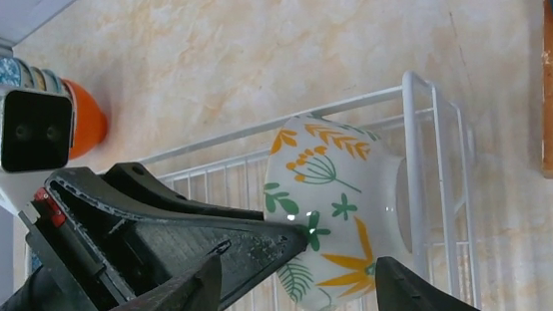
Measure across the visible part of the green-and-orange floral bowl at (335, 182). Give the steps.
Physical span ≈ 9.2 cm
Opposite edges: (331, 122), (342, 303)
Span in the image = √((342 − 331)² + (303 − 122)²) = 181 px
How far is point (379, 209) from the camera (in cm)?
18.0
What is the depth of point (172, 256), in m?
0.19
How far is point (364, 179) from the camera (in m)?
0.18
